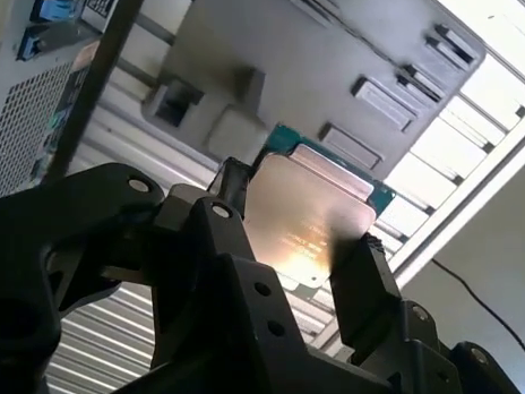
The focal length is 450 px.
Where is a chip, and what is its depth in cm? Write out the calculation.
Location: (303, 216)
Edges: (251, 180), (354, 242)
Apparent span = √((354 - 251)² + (242 - 180)²) = 120 px
Actual span ≈ 3.9 cm
Depth = focal length × actual span / apparent span = 450 × 3.9 / 120 = 14.6 cm
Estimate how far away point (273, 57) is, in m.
0.36
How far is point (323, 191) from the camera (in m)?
0.13
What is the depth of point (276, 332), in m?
0.08
